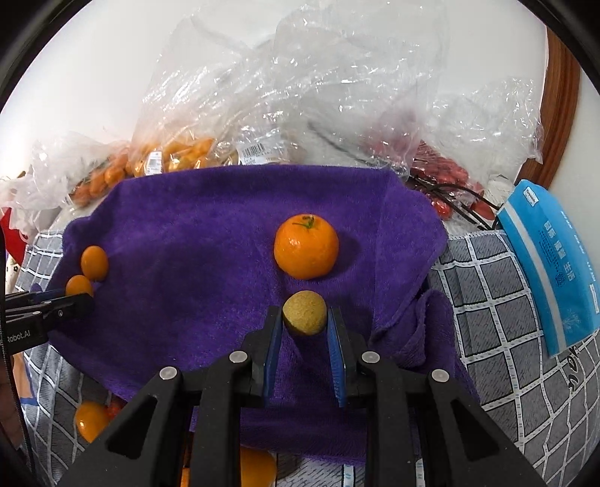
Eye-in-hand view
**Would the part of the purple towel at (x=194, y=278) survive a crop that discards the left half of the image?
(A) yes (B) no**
(B)

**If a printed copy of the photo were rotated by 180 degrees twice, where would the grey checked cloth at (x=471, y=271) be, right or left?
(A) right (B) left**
(A)

